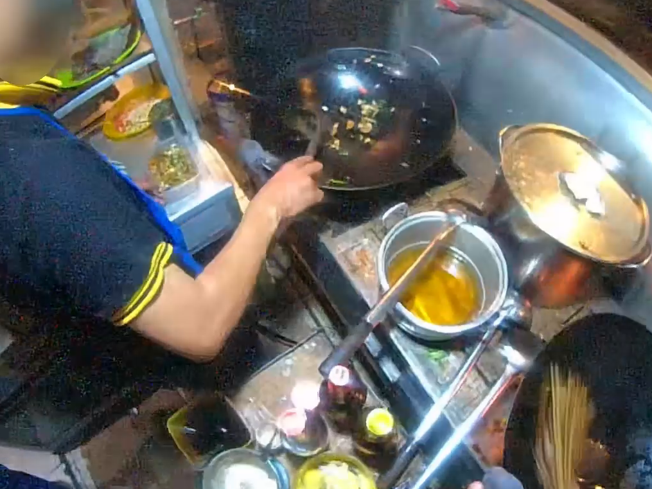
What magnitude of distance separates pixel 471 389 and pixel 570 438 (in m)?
0.215

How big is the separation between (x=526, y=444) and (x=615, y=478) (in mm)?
229

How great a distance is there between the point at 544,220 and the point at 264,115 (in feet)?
3.282

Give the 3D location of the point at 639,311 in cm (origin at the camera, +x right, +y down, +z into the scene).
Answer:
(68.4, 11.7, 66.0)

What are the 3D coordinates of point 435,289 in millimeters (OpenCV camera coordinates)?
(215, 87, 750)

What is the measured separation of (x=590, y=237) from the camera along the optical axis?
57.5cm

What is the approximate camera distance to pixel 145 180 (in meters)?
0.856

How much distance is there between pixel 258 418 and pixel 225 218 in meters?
0.485

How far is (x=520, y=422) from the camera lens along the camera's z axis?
59.3cm

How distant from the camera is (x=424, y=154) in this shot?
932 mm

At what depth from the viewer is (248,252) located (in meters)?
0.501

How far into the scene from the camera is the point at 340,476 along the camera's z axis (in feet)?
2.016

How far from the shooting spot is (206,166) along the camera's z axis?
0.907m

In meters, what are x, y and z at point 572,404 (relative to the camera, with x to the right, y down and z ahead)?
(0.451, 0.280, 0.576)

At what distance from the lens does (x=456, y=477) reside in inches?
22.33

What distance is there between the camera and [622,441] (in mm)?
545
